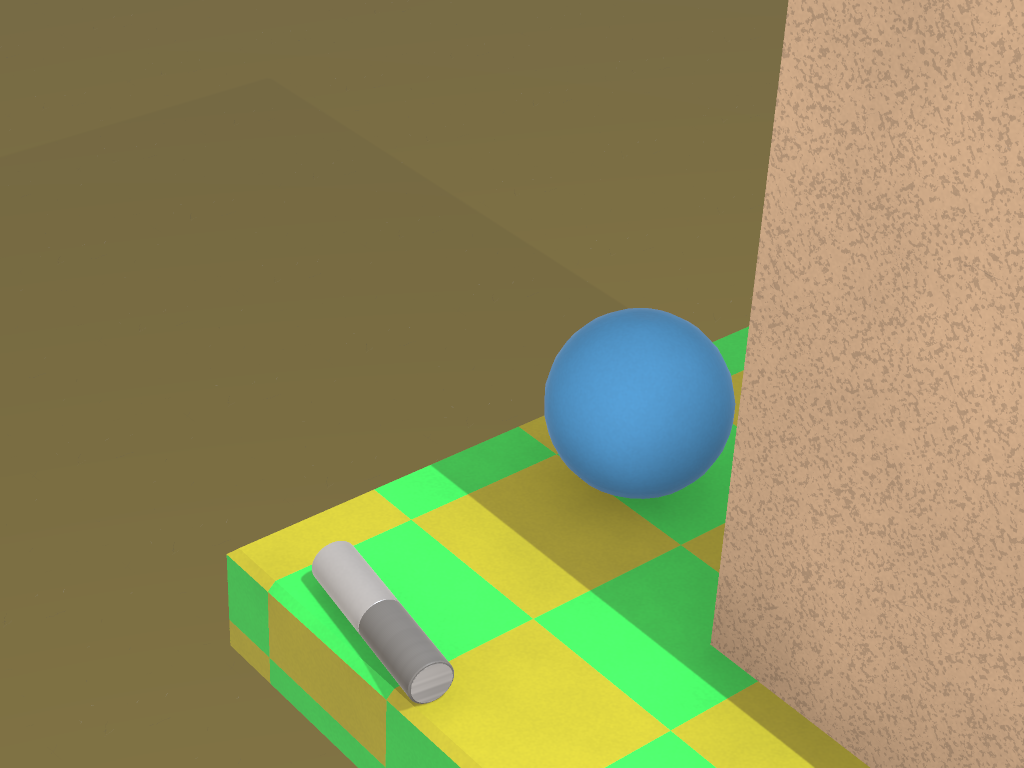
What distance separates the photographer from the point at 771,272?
394 millimetres

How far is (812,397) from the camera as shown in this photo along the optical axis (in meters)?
0.396

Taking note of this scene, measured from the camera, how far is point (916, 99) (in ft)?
1.152

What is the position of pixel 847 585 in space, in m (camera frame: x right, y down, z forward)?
(0.063, 0.038, 0.406)

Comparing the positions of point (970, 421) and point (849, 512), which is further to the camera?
point (849, 512)

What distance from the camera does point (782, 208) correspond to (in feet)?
1.265

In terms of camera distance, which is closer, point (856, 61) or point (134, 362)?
point (856, 61)

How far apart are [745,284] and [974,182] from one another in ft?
6.644

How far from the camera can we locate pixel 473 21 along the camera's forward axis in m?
2.914

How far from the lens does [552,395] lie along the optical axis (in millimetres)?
474

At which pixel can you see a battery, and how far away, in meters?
(383, 622), 0.433 meters

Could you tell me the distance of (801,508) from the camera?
40.9 centimetres

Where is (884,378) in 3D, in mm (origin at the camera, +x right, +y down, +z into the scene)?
(66, -1, 379)

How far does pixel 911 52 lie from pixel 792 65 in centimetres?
2.8

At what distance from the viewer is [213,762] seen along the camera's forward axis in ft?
5.608

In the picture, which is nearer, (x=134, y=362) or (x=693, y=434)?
(x=693, y=434)

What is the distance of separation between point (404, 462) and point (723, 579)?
163.0cm

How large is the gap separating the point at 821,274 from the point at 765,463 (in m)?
0.046
